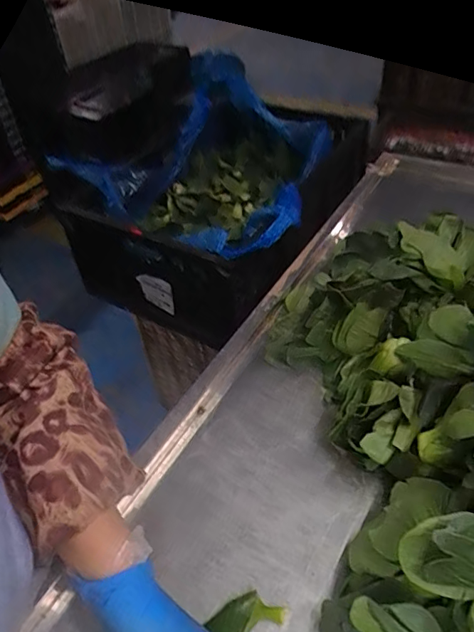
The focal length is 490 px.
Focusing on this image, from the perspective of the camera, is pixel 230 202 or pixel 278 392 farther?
pixel 230 202

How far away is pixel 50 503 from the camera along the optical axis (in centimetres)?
34.0

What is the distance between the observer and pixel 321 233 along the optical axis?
0.695m

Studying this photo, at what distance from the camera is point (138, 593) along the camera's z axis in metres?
0.337

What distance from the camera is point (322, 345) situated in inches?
21.53

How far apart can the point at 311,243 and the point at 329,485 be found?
13.91 inches

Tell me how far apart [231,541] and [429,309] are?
0.302 meters

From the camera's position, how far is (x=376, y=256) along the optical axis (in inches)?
22.15

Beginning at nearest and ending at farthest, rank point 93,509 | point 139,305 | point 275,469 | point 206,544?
1. point 93,509
2. point 206,544
3. point 275,469
4. point 139,305

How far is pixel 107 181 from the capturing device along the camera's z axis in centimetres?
90.2

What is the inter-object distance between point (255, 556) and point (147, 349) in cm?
92.0

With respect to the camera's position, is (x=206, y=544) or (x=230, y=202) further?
(x=230, y=202)

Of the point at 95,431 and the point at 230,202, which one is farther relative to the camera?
the point at 230,202

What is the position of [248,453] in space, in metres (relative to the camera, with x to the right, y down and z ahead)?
(0.011, 0.140, 0.499)

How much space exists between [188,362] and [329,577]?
85.1 centimetres

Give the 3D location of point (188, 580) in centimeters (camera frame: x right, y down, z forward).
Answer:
(-4.1, 22.5, 41.9)

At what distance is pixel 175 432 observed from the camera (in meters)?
0.507

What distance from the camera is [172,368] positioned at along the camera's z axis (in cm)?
129.3

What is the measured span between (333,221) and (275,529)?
428mm

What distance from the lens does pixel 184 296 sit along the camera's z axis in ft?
2.801

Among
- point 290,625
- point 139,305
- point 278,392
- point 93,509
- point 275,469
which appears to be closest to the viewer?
point 93,509

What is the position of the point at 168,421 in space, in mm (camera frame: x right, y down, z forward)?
(-71, 110, 511)
